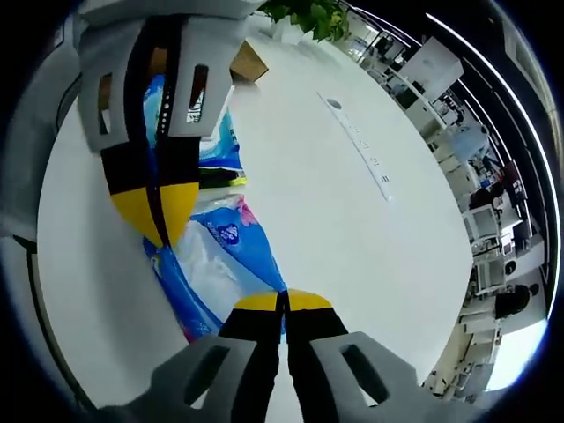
Prompt: Tell me the distance from the viewpoint to the brown shoe box at (248, 61).
Response: 0.233 meters.

Prompt: If you stretched a string from the brown shoe box at (248, 61) straight to point (217, 70), how long would it be?
Response: 0.250 meters.

Prompt: Estimate depth: the pack at (220, 256).
Response: 0.121 meters.

Prompt: What's the camera depth reading for the white power strip at (359, 149)?
Response: 0.333 meters.

Prompt: How far does the camera sit from point (318, 279)?
Response: 0.197 meters.

Prompt: Give me the direct distance from the pack at (220, 256) to the white power strip at (359, 149).
Response: 0.325 meters.

Prompt: the camera and point (248, 165) less than 0.1 meters apart? Reply YES or NO.
Response: NO.

Prompt: What's the range from the camera to point (263, 266)?
Response: 0.127 meters.

